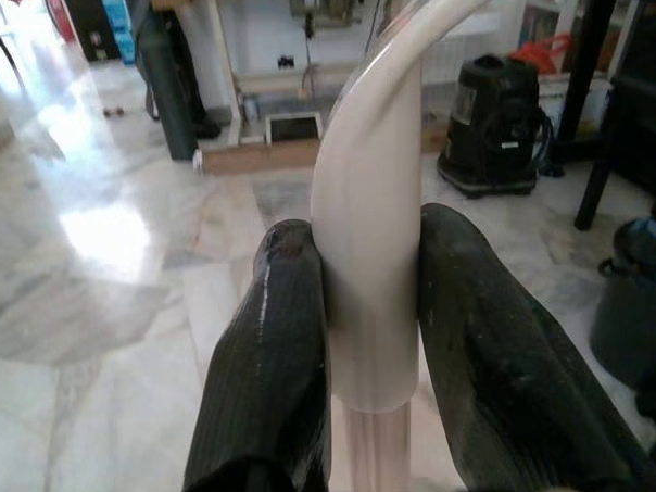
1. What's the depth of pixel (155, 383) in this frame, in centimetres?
roughly 92.4 centimetres
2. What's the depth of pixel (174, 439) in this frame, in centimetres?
roughly 82.7 centimetres
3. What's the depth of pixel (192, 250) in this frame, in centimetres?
roughly 129.1 centimetres
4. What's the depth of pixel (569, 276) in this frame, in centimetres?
roughly 111.9 centimetres
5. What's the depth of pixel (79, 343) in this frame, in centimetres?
roughly 102.2 centimetres
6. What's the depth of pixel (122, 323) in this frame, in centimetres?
roughly 106.9 centimetres
